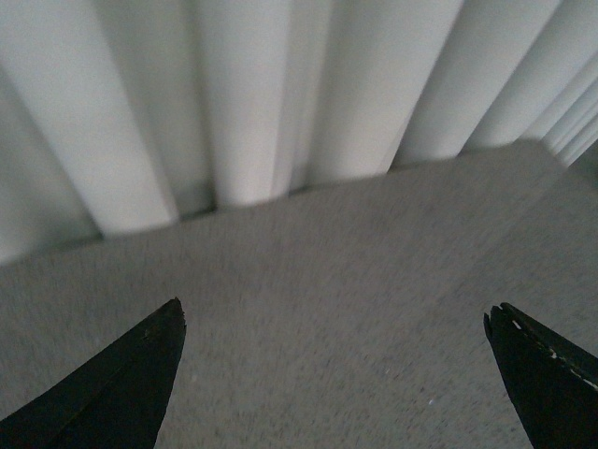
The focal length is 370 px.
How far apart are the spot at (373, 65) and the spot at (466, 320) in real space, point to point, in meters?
roughly 0.295 meters

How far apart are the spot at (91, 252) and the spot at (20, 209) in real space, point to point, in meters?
roughly 0.085 meters

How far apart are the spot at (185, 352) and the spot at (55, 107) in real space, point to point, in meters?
roughly 0.244 meters

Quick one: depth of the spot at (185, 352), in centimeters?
roughly 36.9 centimeters

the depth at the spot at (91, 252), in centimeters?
roughly 43.0 centimeters

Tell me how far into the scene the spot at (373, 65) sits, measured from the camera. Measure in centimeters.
roughly 38.2 centimeters

